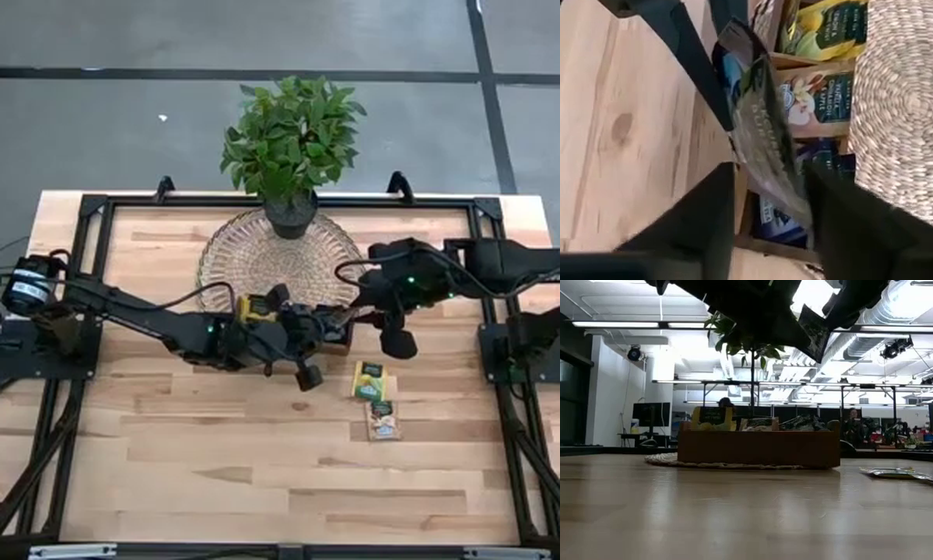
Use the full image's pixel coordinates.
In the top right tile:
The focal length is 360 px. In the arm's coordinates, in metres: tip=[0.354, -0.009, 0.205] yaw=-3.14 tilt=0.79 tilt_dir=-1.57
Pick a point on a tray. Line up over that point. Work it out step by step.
Tray: at (781, 8)
Going straight down, the gripper lands at: (757, 234)
Gap right in the image ≈ 0.024 m
Gap up in the image ≈ 0.195 m
Image right, in the arm's axes = (cos(yaw), sin(yaw)) = (cos(-3.14), sin(-3.14)) = (-1.000, -0.002)
Image up, in the arm's axes = (-sin(yaw), cos(yaw)) = (0.002, -1.000)
Move = gap right × image right + gap up × image up = 0.024 × (-1.000, -0.002) + 0.195 × (0.002, -1.000) = (-0.024, -0.195) m
New position = tip + move = (0.354, -0.009) + (-0.024, -0.195) = (0.330, -0.204) m
Length of the move = √((-0.024)² + (-0.195)²) = 0.196 m
Lined up to begin with (within 0.02 m)? 0.196 ≥ 0.02, so no
